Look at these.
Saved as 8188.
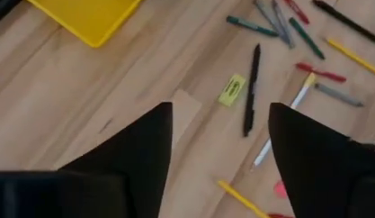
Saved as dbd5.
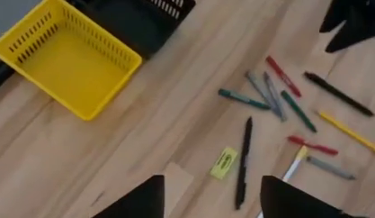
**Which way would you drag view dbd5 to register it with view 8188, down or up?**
up

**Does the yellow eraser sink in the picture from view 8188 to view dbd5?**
yes

